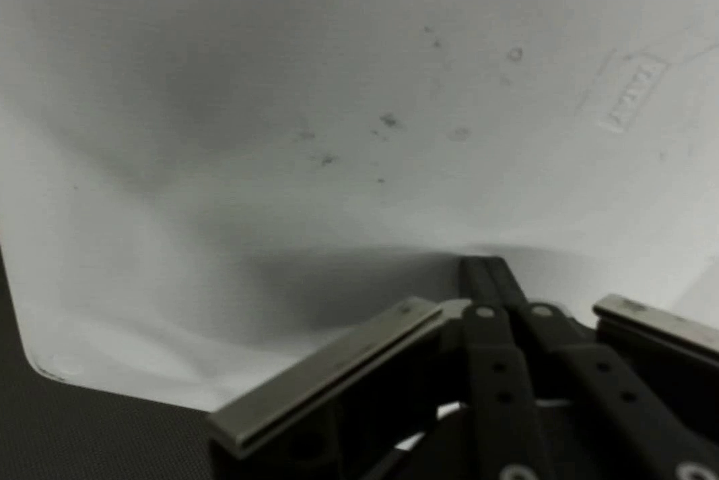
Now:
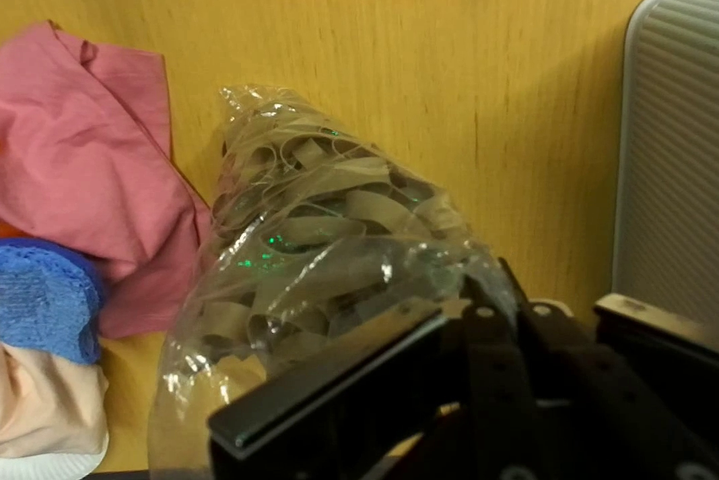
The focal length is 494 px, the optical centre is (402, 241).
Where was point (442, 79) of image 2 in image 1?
out of view
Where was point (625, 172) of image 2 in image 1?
out of view
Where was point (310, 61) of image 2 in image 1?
out of view
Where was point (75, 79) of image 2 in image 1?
out of view
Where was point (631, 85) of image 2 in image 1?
out of view
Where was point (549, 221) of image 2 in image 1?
out of view
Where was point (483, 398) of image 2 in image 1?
on the gripper
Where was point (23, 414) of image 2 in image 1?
out of view
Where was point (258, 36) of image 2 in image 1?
out of view
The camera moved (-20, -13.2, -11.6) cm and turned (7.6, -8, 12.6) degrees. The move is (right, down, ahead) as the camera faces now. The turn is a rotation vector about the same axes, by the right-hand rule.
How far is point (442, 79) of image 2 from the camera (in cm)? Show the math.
Same point in image 1: out of view, so can't triangulate
Depth by eye ≈ 31.0 cm
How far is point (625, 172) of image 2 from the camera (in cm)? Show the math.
Same point in image 1: out of view, so can't triangulate
Depth by eye ≈ 32.8 cm
